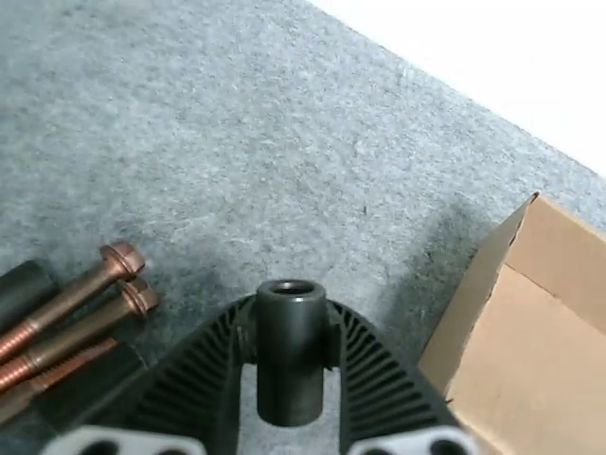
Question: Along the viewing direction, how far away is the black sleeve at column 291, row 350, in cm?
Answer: 10.9 cm

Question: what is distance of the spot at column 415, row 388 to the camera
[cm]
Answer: 8.9 cm

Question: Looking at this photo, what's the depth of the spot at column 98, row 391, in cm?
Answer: 14.0 cm

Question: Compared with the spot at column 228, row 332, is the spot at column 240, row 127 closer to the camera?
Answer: no

